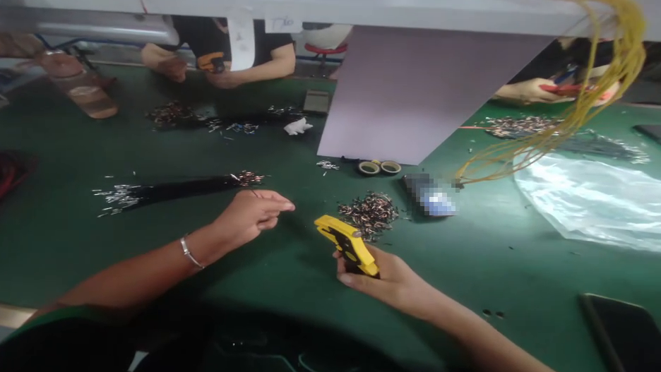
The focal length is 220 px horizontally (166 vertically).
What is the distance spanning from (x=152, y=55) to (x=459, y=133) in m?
1.014

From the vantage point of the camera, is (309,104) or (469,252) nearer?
(469,252)

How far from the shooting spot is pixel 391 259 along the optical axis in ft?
0.978

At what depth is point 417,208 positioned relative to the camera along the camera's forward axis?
494mm

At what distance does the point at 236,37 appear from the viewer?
0.664ft

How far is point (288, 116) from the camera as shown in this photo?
0.619 meters

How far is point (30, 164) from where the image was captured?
358mm

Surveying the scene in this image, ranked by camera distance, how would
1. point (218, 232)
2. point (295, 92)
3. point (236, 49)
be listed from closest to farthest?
point (236, 49)
point (218, 232)
point (295, 92)

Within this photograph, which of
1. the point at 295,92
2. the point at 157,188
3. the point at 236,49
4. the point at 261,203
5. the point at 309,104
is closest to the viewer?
the point at 236,49

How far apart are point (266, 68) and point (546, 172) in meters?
0.830

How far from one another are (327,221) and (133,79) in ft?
3.147

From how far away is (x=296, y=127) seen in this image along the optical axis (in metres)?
0.566

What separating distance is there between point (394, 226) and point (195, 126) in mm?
567

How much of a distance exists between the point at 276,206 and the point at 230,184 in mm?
196

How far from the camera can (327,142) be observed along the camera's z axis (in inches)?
19.48

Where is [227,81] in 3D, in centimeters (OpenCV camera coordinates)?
(-30.1, -40.6, 60.0)

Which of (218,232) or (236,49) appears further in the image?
(218,232)

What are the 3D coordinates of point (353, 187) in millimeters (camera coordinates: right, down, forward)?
(44, 5, 493)

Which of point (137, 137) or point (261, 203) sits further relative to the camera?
point (137, 137)

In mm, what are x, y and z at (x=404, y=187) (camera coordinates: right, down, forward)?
(147, 5, 519)

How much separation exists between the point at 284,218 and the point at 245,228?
0.477 feet

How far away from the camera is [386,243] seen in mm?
430

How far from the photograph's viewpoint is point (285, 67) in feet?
2.460
